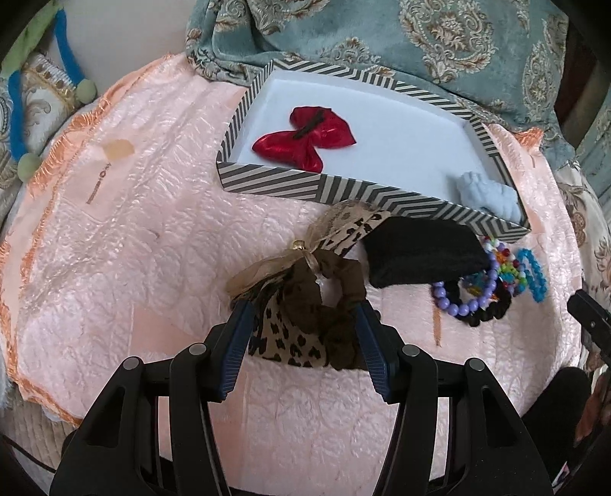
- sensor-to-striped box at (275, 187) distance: 176 millimeters
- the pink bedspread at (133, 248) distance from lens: 141 millimeters
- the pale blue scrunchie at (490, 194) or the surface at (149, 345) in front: the surface at (149, 345)
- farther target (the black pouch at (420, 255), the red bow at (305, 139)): the red bow
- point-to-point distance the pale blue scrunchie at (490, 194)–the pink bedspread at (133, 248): 322 millimeters
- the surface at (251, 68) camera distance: 285 millimeters
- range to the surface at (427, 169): 227 millimeters
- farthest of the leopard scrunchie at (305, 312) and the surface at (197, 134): the surface at (197, 134)
